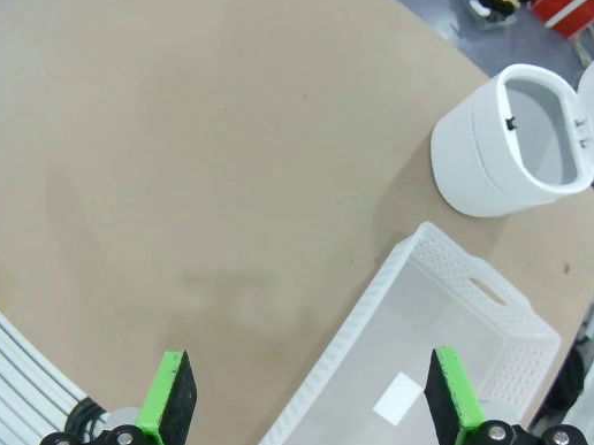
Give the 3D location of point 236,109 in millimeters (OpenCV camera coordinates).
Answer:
(-65, -120, 432)

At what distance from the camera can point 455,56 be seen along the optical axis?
1.646 feet

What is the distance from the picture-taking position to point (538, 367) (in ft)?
1.229

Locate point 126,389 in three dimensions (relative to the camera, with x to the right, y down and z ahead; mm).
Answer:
(-169, 161, 365)

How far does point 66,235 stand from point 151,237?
3.59 inches

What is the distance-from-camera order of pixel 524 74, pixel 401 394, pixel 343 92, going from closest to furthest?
pixel 524 74 < pixel 401 394 < pixel 343 92

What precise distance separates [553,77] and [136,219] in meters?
0.446

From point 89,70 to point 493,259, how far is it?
0.516 m

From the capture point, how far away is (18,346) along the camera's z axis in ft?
1.547

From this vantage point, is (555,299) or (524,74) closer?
(524,74)

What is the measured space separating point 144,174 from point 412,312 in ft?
1.031

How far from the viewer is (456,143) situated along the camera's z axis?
1.336ft

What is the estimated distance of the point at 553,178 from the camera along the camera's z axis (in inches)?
16.19

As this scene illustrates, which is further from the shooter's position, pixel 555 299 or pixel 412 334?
pixel 555 299

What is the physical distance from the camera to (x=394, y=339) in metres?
0.421

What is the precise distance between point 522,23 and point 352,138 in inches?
73.03

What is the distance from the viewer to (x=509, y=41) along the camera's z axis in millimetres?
1653

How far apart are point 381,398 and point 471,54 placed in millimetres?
1625

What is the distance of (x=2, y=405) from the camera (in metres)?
0.451

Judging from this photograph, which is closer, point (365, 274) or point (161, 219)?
point (161, 219)

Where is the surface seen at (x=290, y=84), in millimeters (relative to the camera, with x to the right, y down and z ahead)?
(-8, -153, 448)

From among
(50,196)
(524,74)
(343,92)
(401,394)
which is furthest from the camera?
(343,92)

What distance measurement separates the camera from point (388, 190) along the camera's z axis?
0.449 meters
